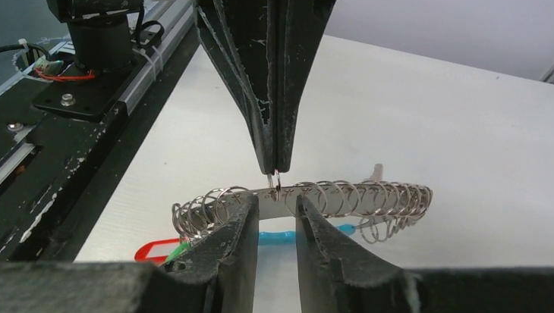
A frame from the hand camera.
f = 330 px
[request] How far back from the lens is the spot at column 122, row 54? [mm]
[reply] about 383 mm
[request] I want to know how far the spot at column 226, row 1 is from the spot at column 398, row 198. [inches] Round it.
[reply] about 6 in
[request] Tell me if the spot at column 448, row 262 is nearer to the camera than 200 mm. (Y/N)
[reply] N
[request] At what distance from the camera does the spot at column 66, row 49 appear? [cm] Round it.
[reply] about 42 cm
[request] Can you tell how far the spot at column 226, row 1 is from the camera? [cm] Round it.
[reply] about 10 cm
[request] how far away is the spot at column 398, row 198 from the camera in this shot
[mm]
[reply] about 190 mm
